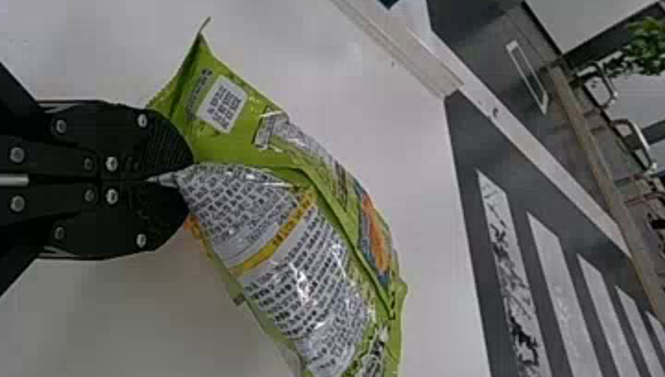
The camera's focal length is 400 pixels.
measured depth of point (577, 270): 3546 mm
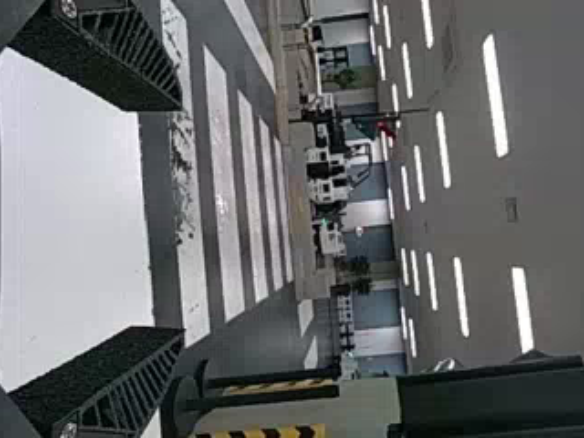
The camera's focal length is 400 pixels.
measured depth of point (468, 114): 4938 mm
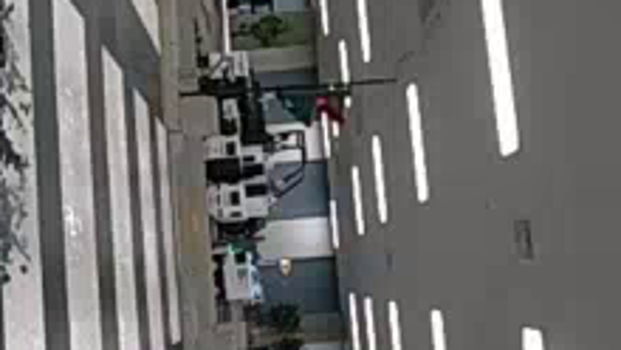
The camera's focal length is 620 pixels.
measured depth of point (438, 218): 6174 mm
